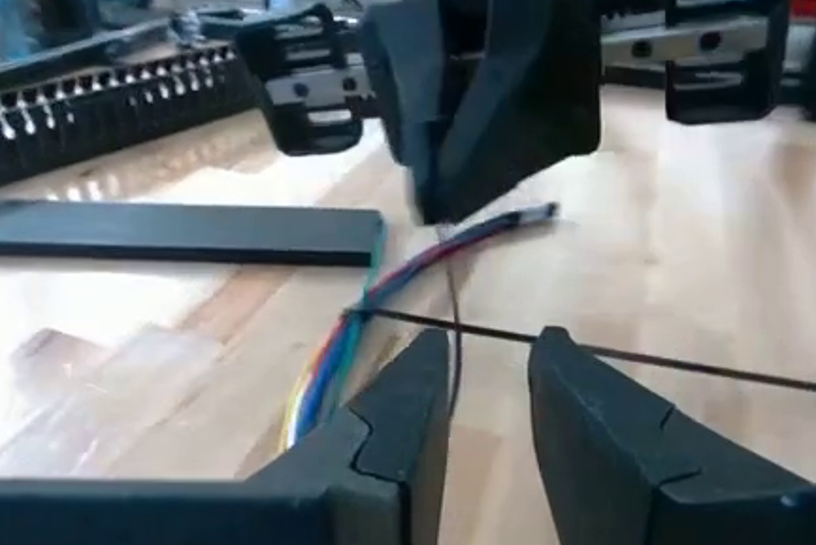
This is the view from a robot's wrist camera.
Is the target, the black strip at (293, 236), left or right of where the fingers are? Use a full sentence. Relative to the end effector, the black strip at (293, 236) falls on the left.
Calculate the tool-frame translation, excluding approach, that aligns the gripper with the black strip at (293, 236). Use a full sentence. Move the gripper 87 millimetres to the left and 52 millimetres down.
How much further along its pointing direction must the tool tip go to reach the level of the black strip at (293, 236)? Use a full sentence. The gripper's remaining advance to be level with the black strip at (293, 236) is 230 millimetres.
